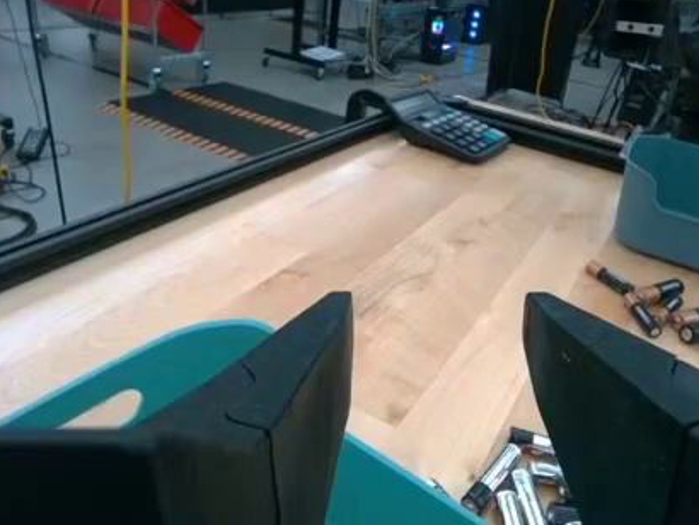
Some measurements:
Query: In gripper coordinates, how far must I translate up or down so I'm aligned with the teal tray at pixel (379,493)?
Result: down: 8.6 cm
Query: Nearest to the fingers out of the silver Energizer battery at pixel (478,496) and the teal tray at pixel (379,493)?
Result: teal tray
